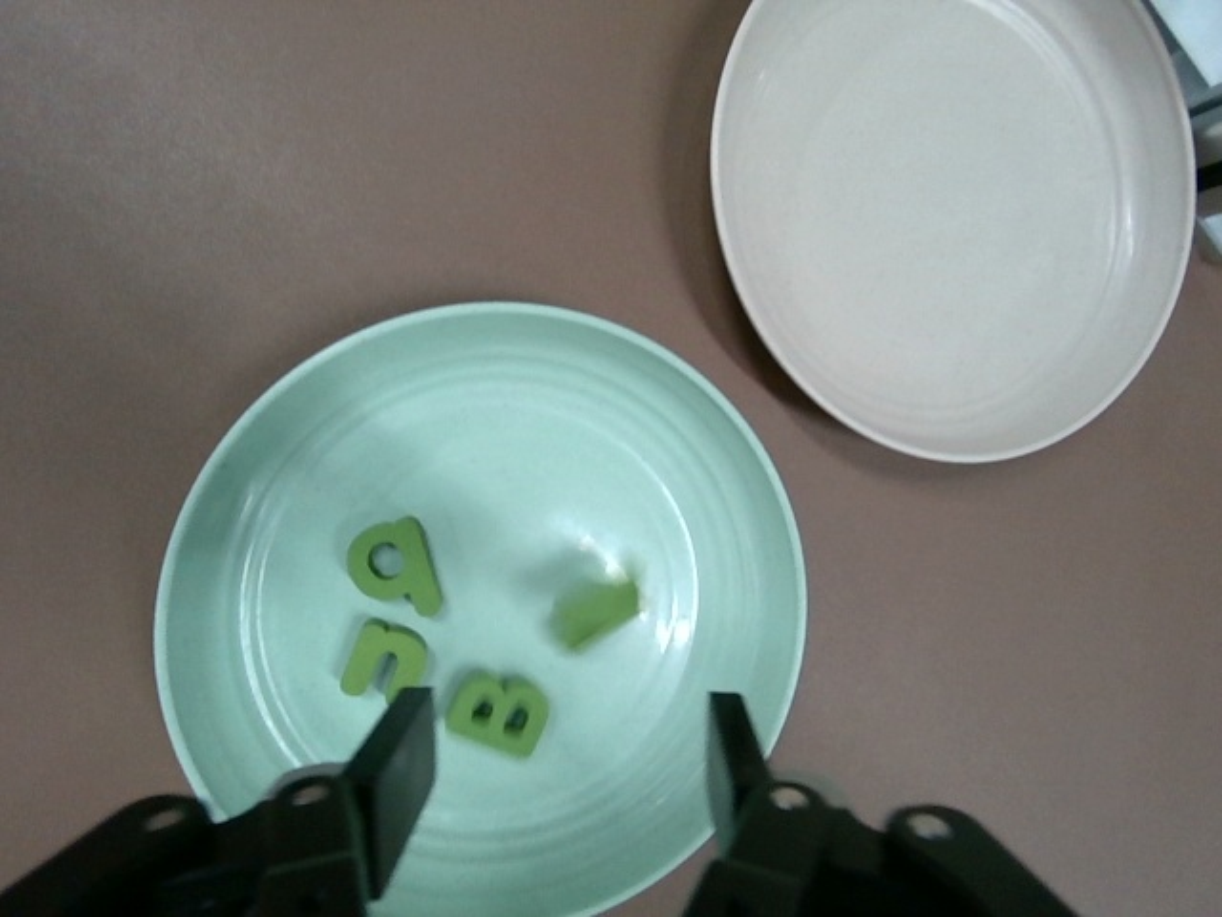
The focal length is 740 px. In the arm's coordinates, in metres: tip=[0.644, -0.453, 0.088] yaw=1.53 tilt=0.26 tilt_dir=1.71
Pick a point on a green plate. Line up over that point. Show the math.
Green plate: at (562, 457)
Spot straight below the gripper: (521, 641)
Gap right in the picture ≈ 0.014 m
Gap up in the picture ≈ 0.062 m
Picture right, in the arm's axes = (cos(yaw), sin(yaw)) = (cos(1.53), sin(1.53)) = (0.041, 0.999)
Picture up, in the arm's axes = (-sin(yaw), cos(yaw)) = (-0.999, 0.041)
Move = gap right × picture right + gap up × picture up = 0.014 × (0.041, 0.999) + 0.062 × (-0.999, 0.041) = (-0.061, 0.017) m
Target = tip + move = (0.644, -0.453) + (-0.061, 0.017) = (0.583, -0.436) m
Length of the move = √((-0.061)² + 0.017²) = 0.063 m
Lined up before moving (within 0.02 m)? 0.063 ≥ 0.02, so no
